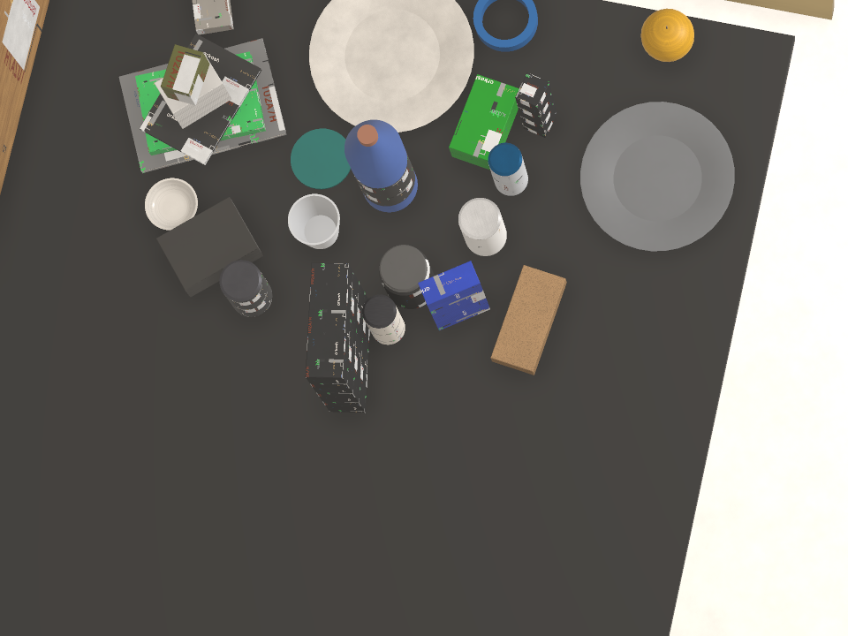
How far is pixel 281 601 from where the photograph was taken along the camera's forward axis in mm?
5303

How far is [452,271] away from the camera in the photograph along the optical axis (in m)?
5.188

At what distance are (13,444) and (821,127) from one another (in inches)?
68.89

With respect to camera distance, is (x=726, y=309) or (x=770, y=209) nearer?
(x=726, y=309)

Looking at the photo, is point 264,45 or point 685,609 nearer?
point 264,45

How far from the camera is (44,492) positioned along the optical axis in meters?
5.376

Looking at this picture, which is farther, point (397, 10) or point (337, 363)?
point (397, 10)

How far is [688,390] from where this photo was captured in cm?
530.7

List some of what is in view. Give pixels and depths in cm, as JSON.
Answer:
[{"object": "box", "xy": [454, 295], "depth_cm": 519.0}, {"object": "coaster", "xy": [320, 159], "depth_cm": 543.9}]

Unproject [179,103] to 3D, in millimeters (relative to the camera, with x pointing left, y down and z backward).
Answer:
(380, -333, -5345)

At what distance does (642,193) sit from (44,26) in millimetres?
1005

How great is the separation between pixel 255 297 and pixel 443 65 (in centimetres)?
49.3

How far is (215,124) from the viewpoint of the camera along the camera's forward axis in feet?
17.810

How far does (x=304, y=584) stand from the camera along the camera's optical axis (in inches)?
208.84

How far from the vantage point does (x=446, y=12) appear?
545.8 centimetres

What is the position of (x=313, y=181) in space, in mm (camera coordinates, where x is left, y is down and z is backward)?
(175, -216, -5433)

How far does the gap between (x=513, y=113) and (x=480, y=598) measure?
76.4cm

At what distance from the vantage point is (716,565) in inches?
243.30
